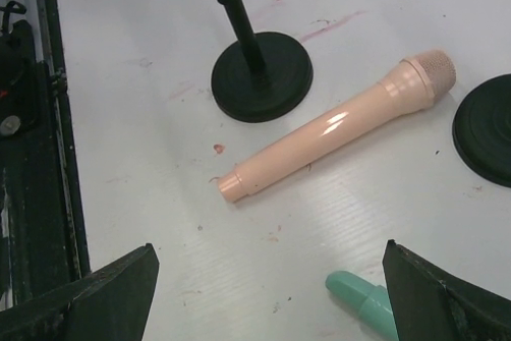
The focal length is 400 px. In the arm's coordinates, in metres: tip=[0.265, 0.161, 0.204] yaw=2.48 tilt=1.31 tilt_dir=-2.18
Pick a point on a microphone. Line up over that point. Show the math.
Microphone: pixel (421, 78)
Spot straight below the gripper: (324, 324)
Offset right in the image ≈ 0.098 m
Offset up in the image ≈ 0.194 m
Image right, in the arm's axes = (cos(yaw), sin(yaw)) = (cos(2.48), sin(2.48)) = (-0.789, 0.614)
Image up, in the arm's axes = (-sin(yaw), cos(yaw)) = (-0.614, -0.789)
Move = offset right · image right + offset up · image up = 0.098 · (-0.789, 0.614) + 0.194 · (-0.614, -0.789) = (-0.196, -0.093) m
New position = tip + move = (0.265, 0.161) + (-0.196, -0.093) = (0.069, 0.068) m
Length of the move = √((-0.196)² + (-0.093)²) = 0.217 m
Lined up already (within 0.02 m)? 0.217 ≥ 0.02, so no
